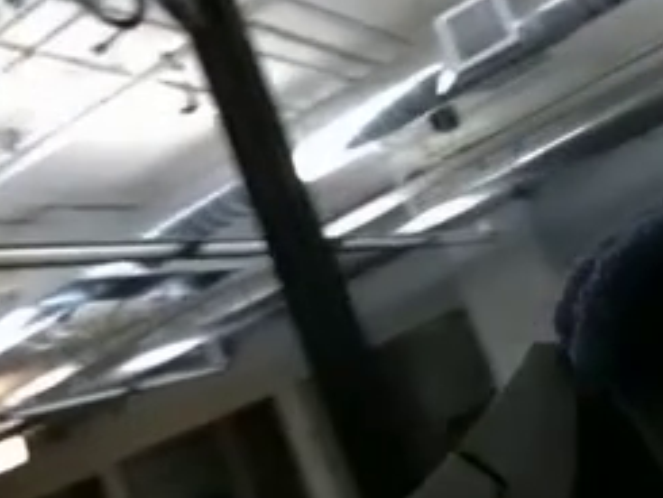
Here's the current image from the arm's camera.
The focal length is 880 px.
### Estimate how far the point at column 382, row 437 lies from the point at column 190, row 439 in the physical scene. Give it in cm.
514.6 cm

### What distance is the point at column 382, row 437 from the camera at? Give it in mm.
586 mm

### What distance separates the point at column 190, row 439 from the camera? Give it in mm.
5555 mm

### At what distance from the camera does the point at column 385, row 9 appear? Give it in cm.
392.5 cm

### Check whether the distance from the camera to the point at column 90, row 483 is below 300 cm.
No

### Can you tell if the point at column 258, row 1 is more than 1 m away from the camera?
Yes

